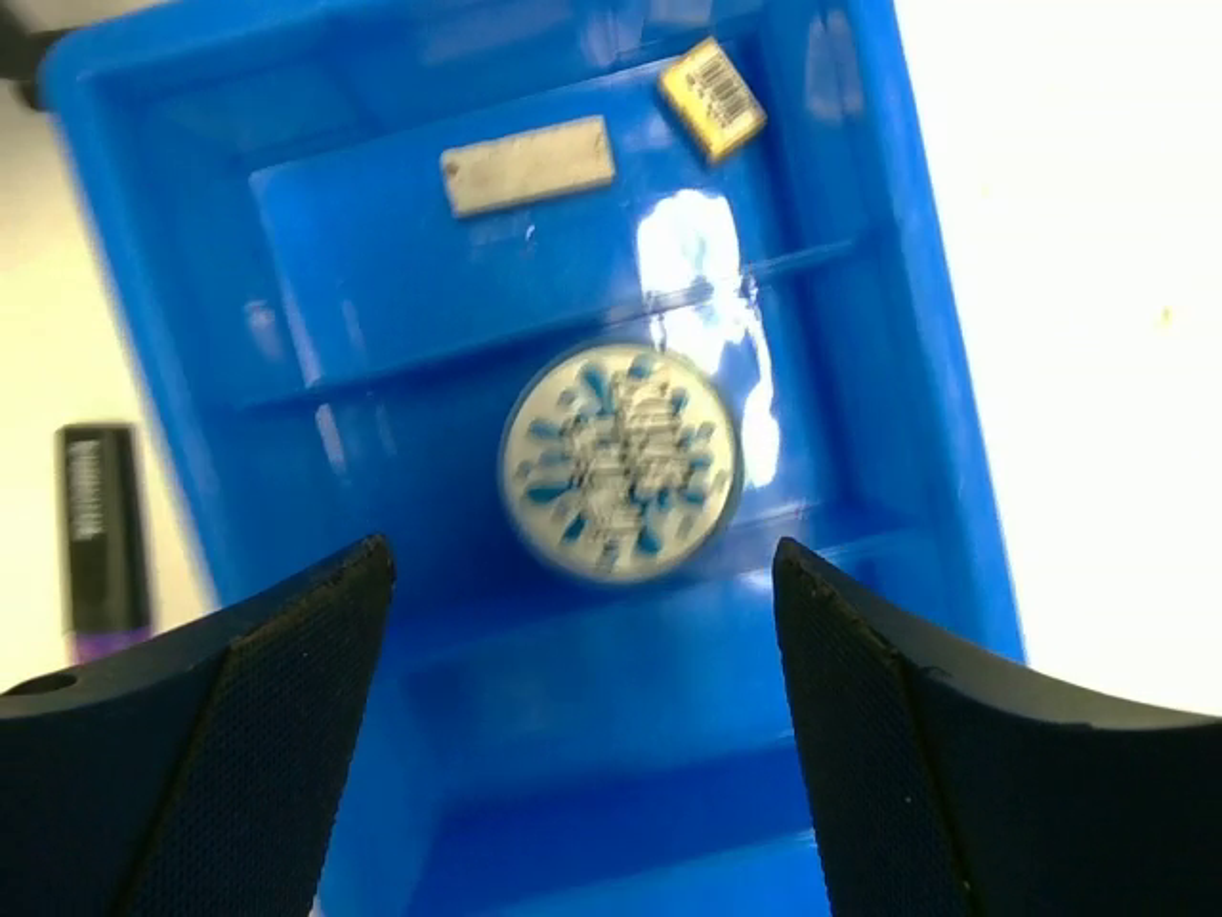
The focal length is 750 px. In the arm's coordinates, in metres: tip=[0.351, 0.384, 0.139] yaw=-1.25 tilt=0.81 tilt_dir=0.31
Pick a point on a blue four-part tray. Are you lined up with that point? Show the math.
Blue four-part tray: at (575, 749)
Spot straight below the gripper: (584, 520)
Gap right in the picture ≈ -0.004 m
Gap up in the picture ≈ -0.097 m
Picture right, in the arm's axes = (cos(yaw), sin(yaw)) = (cos(-1.25), sin(-1.25)) = (0.315, -0.949)
Picture up, in the arm's axes = (-sin(yaw), cos(yaw)) = (0.949, 0.315)
Move = gap right × picture right + gap up × picture up = -0.004 × (0.315, -0.949) + (-0.097) × (0.949, 0.315) = (-0.093, -0.027) m
Goal = tip + move = (0.351, 0.384) + (-0.093, -0.027) = (0.258, 0.357) m
Length of the move = √((-0.093)² + (-0.027)²) = 0.097 m
Lined up (within 0.02 m)? 0.097 ≥ 0.02, so no
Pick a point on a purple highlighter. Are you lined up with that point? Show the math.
Purple highlighter: at (100, 497)
Spot straight below the gripper: (584, 520)
Gap right in the picture ≈ -0.169 m
Gap up in the picture ≈ -0.003 m
Picture right, in the arm's axes = (cos(yaw), sin(yaw)) = (cos(-1.25), sin(-1.25)) = (0.315, -0.949)
Picture up, in the arm's axes = (-sin(yaw), cos(yaw)) = (0.949, 0.315)
Move = gap right × picture right + gap up × picture up = -0.169 × (0.315, -0.949) + (-0.003) × (0.949, 0.315) = (-0.056, 0.159) m
Goal = tip + move = (0.351, 0.384) + (-0.056, 0.159) = (0.295, 0.543) m
Length of the move = √((-0.056)² + 0.159²) = 0.169 m
Lined up (within 0.02 m)? 0.169 ≥ 0.02, so no
